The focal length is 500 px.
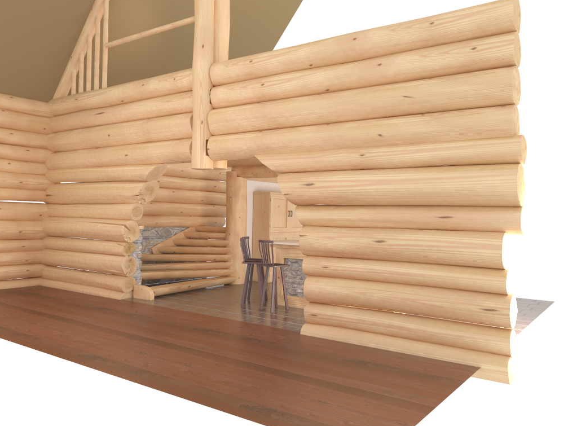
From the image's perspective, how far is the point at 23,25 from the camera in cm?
1053

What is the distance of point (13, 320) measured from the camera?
8062mm

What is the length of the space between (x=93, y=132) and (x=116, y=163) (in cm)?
103

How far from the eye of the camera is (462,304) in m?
6.21

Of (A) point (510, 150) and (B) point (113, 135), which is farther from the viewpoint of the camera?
(B) point (113, 135)

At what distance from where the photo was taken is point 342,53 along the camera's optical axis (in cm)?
740

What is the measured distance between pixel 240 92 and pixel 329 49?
1825 millimetres

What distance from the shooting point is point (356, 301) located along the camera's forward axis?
7.08 metres

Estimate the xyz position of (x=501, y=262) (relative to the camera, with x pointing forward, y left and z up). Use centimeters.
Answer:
(599, -260, -59)

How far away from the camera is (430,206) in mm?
6680

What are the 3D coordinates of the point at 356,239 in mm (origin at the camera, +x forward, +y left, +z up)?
(7092, -1031, -376)

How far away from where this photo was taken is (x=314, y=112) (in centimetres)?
759

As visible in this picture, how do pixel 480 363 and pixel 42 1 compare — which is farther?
pixel 42 1

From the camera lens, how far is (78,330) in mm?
7460

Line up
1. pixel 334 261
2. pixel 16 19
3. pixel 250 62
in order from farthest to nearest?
1. pixel 16 19
2. pixel 250 62
3. pixel 334 261

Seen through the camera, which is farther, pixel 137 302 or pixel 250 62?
pixel 137 302

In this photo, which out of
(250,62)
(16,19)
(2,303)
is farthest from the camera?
(16,19)

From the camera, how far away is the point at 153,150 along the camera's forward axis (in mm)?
9711

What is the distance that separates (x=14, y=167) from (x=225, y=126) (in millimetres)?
5879

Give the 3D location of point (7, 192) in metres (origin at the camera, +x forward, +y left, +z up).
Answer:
(11.38, 6.29, 0.46)

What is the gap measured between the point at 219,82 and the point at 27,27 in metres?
4.90

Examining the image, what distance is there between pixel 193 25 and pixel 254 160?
14.7 feet

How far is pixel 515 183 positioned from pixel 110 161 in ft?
26.0
